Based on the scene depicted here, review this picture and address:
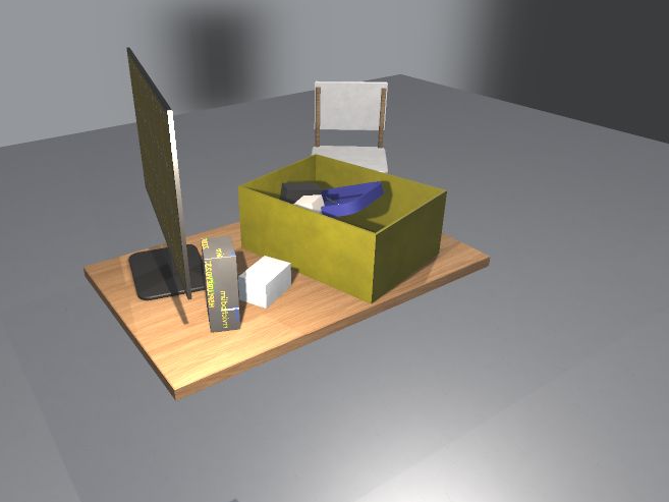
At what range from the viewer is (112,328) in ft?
9.034

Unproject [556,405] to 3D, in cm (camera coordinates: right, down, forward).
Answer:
(86.6, 60.6, 242.3)

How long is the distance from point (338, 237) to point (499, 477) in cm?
126.0

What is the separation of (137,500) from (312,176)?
1.218 m

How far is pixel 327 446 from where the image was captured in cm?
218.3

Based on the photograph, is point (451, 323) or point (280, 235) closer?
point (280, 235)

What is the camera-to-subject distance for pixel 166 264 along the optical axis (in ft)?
4.669

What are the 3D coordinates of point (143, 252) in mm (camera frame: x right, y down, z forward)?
(-479, 2, 1472)

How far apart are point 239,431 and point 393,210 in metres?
1.145

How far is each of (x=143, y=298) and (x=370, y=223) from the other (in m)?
0.637

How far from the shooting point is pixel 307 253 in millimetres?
1383

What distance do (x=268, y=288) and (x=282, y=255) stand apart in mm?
180

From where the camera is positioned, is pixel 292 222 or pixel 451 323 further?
pixel 451 323

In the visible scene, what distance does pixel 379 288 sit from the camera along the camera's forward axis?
1.326 meters

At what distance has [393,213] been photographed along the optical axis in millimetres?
1563

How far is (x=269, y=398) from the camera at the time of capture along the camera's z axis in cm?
238.7

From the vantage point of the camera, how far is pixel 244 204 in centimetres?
145.4

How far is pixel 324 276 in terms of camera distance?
1.377 m

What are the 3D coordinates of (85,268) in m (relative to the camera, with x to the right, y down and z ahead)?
(-0.605, 0.042, 1.415)

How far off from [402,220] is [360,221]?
337 millimetres
